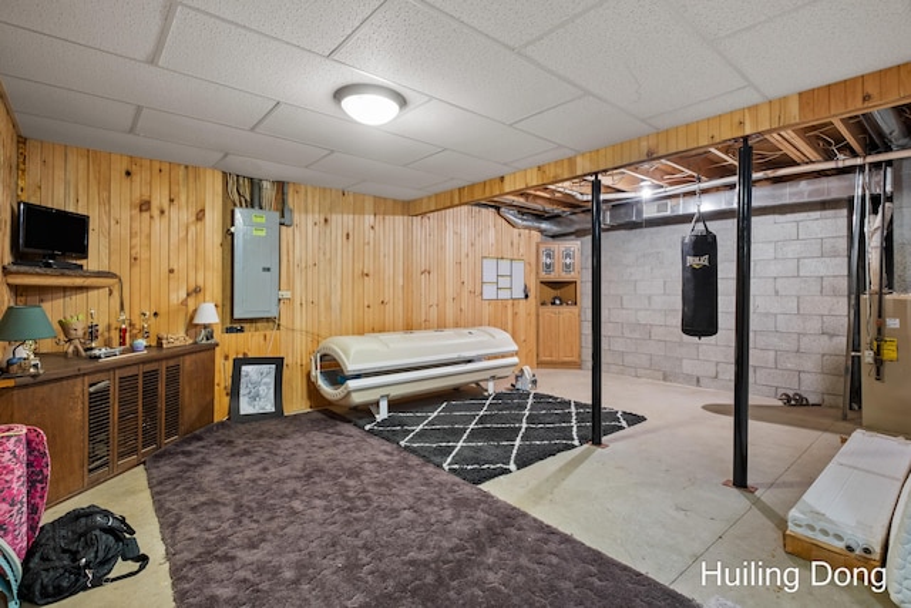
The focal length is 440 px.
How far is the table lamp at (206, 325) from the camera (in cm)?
387.1
